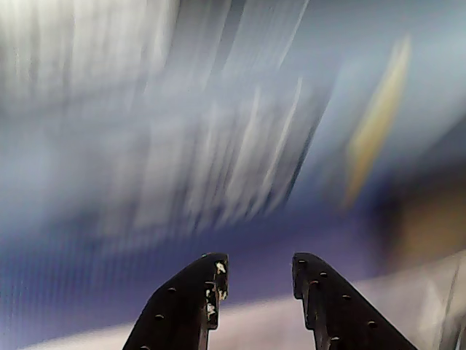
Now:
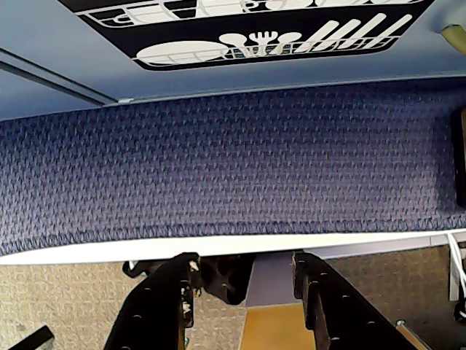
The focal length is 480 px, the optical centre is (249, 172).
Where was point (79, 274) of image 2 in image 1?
out of view
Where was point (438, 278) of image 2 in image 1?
out of view
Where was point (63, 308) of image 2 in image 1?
out of view
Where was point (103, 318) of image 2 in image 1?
out of view
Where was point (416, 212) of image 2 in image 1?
out of view
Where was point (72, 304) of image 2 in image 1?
out of view
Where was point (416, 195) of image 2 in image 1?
out of view
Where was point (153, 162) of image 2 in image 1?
out of view
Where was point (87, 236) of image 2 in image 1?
out of view
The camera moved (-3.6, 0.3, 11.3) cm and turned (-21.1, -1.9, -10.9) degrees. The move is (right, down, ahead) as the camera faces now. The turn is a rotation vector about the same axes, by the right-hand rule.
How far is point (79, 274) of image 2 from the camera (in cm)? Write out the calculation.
Match in image 1: out of view, so can't triangulate
Depth by eye ≈ 60.6 cm
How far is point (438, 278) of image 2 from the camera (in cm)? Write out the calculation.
Match in image 1: out of view, so can't triangulate
Depth by eye ≈ 60.1 cm
